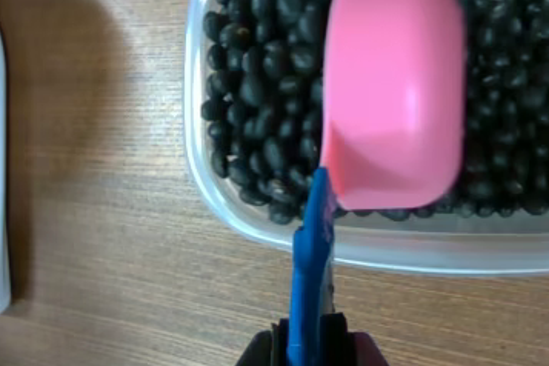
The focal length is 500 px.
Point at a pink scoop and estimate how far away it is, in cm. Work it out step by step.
Location: (392, 53)
Edges: (325, 89), (463, 94)
Apparent size = sqrt((463 - 325)^2 + (94 - 89)^2) = 138 px
Physical size ≈ 3.8 cm
Distance from the camera = focal length * physical size / apparent size = 500 * 3.8 / 138 = 13.8 cm
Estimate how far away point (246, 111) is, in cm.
17.4
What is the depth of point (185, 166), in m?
0.265
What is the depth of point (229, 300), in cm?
25.7
